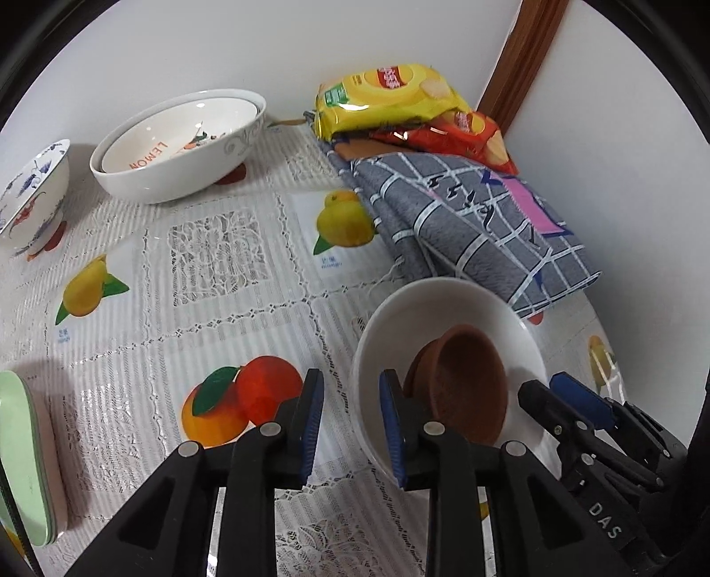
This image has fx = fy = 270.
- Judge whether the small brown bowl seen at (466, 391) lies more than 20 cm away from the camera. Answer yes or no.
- no
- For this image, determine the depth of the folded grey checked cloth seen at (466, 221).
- 17.6 cm
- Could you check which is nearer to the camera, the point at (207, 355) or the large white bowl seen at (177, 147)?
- the point at (207, 355)
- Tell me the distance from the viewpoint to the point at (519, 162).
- 41.6 cm
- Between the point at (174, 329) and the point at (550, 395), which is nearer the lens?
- the point at (550, 395)
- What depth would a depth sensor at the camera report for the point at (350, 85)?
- 24.9 cm
